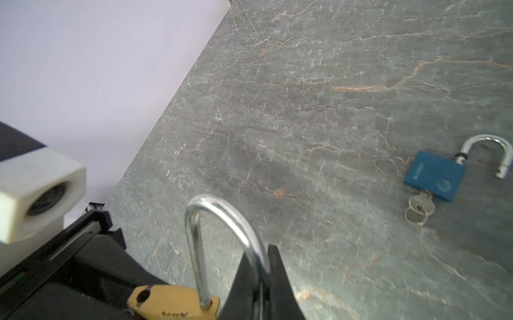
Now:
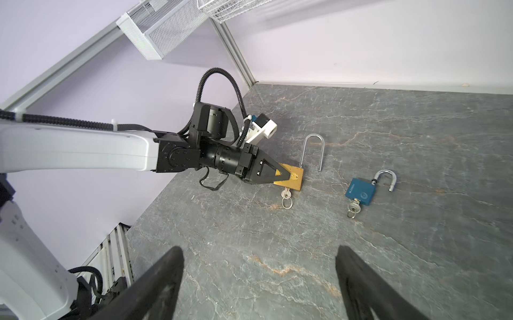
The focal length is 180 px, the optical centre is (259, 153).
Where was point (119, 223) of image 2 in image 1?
[90, 203]
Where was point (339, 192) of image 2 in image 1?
[389, 173]
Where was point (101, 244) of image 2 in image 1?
hidden
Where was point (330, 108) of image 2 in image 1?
[365, 22]
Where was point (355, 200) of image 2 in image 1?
[424, 191]
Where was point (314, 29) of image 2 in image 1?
out of view
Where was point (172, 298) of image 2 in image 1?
on the gripper
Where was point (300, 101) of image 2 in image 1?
[312, 15]
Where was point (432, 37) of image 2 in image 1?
out of view
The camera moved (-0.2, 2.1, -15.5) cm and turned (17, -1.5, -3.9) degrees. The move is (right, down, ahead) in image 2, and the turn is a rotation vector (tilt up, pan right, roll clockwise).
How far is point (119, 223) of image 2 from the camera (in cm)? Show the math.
Same point in image 1: (90, 203)
Lens distortion: small
With the camera's turn undone = (90, 203) rotated by (-17, 1.5, 3.9) degrees = (73, 252)
Disparity in x = 73 - 119 = -46 px
Pixels from centre = 73 - 259 = -186 px
Depth = (focal length * move right - pixels from centre * move ahead) / disparity = (180 * (-0.2) - (-186) * (-15.5)) / (-46) = (-36 - 2883) / (-46) = -2919 / (-46) = 63.5 cm
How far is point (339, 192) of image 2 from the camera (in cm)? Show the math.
Same point in image 1: (389, 173)
Lens distortion: small
With the camera's turn undone = (389, 173) rotated by (-17, 1.5, 3.9) degrees = (405, 242)
Disparity in x = 405 - 339 = 66 px
Pixels from centre = 405 - 259 = 146 px
Depth = (focal length * move right - pixels from centre * move ahead) / disparity = (180 * (-0.2) - 146 * (-15.5)) / 66 = (-36 - (-2263)) / 66 = 2227 / 66 = 33.7 cm
